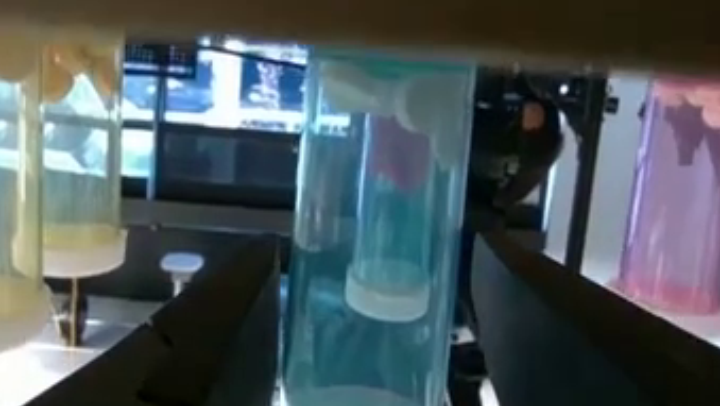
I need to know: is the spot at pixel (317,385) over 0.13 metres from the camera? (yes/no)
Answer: No.
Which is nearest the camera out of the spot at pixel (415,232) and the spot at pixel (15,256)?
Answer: When the spot at pixel (415,232) and the spot at pixel (15,256) are compared by distance to the camera, the closer is the spot at pixel (415,232).
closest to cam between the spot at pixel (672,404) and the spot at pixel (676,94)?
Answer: Between the spot at pixel (672,404) and the spot at pixel (676,94), the one closer to the camera is the spot at pixel (672,404).
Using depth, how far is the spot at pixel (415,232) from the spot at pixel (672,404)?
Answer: The spot at pixel (415,232) and the spot at pixel (672,404) are 0.043 metres apart.
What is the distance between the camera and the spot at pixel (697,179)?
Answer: The z-distance from the camera to the spot at pixel (697,179) is 0.163 metres.
